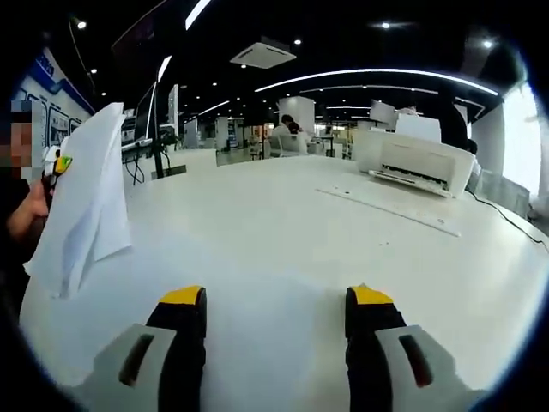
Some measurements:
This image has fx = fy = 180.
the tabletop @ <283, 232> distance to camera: 8.3 inches
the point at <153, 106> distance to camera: 19.7 inches
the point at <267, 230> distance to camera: 8.5 inches
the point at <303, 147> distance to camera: 114.0 inches
